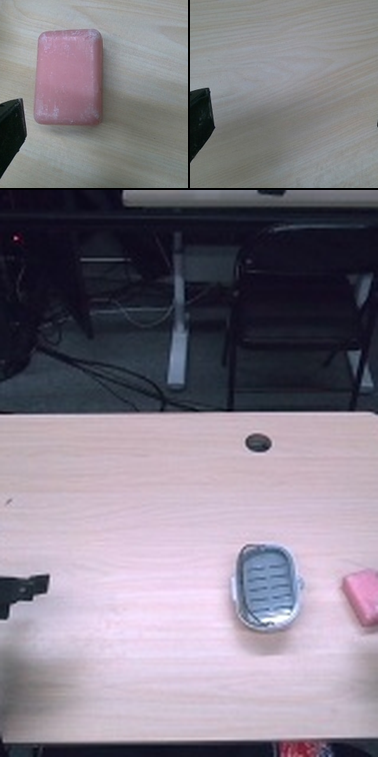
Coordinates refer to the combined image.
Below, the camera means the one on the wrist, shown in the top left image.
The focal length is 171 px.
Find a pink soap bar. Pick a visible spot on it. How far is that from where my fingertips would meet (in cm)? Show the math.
Where the fingertips would meet: at (104, 103), depth ≈ 11.2 cm
Pink soap bar: at (68, 76), depth ≈ 13.0 cm
Forward = object depth − fingertip depth = 13.0 − 11.2 = 1.8 cm
Right of the fingertips ≈ -2.6 cm
Down from the fingertips ≈ -2.0 cm
Total distance = √(forward² + right² + down²) = √(1.8² + (-2.6)² + (-2.0)²) = 3.7 cm
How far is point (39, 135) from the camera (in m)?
0.158
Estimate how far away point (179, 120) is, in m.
0.142
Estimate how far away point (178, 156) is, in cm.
13.9
